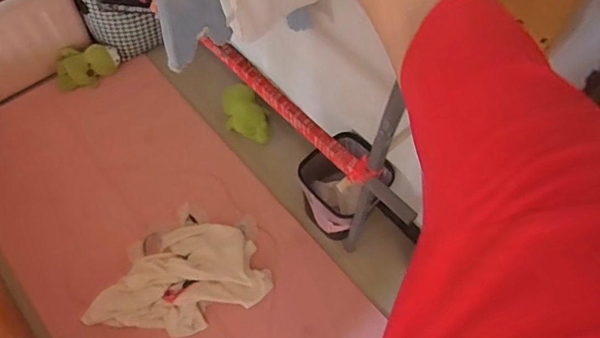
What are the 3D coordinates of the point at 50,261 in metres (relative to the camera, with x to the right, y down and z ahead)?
(-0.771, 0.286, 1.359)

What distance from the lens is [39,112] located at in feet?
5.339

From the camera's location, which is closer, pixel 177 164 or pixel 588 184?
pixel 588 184

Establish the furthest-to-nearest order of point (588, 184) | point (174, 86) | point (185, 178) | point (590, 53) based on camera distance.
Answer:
point (174, 86) → point (185, 178) → point (590, 53) → point (588, 184)

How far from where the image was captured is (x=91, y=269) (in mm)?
1367

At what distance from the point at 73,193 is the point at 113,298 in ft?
1.395

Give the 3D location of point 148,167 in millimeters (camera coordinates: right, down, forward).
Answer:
(-533, -5, 1550)

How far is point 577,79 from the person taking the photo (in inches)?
28.29

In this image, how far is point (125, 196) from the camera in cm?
150.4

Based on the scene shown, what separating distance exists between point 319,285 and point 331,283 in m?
0.039

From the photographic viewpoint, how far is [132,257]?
4.577 feet

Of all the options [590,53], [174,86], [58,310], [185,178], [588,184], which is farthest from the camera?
[174,86]

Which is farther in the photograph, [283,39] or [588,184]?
[283,39]

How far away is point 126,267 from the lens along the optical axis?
138.2 centimetres

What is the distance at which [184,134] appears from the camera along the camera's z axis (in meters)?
1.592

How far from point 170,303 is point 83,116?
2.612 feet

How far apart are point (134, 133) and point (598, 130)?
62.65 inches

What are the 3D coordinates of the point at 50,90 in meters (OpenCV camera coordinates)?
(-0.946, -0.299, 1.671)

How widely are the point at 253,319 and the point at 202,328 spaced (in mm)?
149

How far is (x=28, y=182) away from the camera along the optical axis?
4.965 feet

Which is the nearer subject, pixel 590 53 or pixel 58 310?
pixel 590 53

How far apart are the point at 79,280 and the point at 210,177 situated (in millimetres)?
511

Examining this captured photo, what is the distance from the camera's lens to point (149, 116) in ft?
5.370
